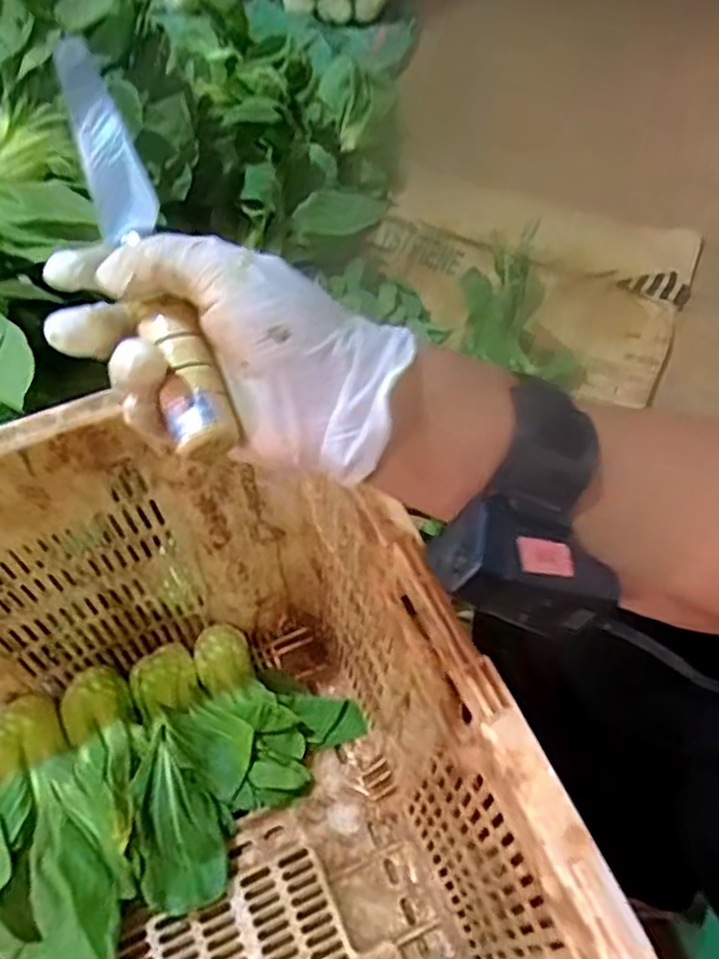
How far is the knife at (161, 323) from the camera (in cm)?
29.4
